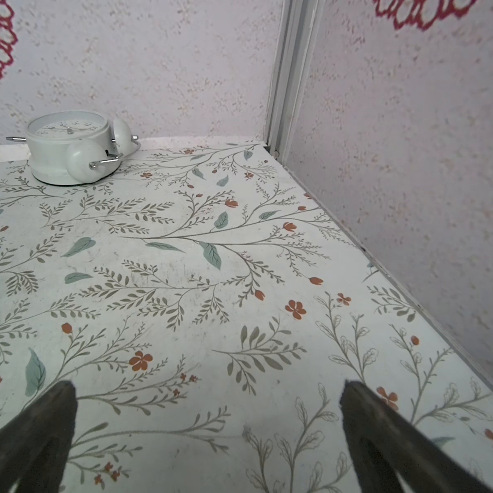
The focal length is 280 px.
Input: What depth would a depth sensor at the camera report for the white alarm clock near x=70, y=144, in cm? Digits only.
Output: 32.9
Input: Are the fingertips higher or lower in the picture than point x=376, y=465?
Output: higher
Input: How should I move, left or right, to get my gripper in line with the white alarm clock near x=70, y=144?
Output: left
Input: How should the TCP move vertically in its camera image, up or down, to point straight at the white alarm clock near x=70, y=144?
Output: up
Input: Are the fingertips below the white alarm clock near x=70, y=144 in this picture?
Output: yes
